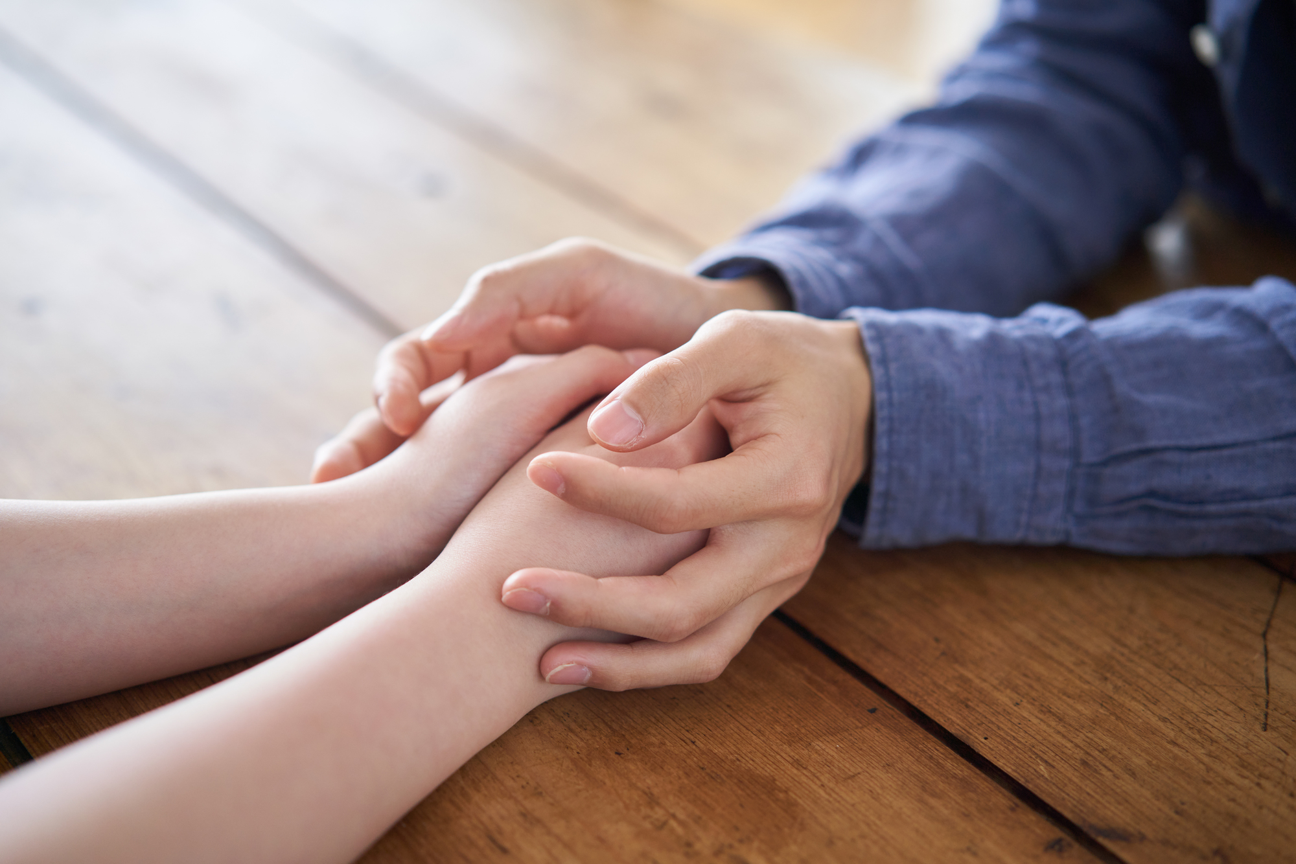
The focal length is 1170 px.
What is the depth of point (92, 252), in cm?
66.2
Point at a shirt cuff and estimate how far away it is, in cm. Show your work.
Pixel: (968, 426)
Opposite edges: (965, 312), (971, 537)
Apparent size = √((971 - 965)² + (537 - 312)²) = 225 px
Physical size ≈ 9.5 cm
Distance from the camera = focal length · physical size / apparent size = 1170 · 9.5 / 225 = 49.4 cm
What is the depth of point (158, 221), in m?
0.694
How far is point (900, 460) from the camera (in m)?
0.487
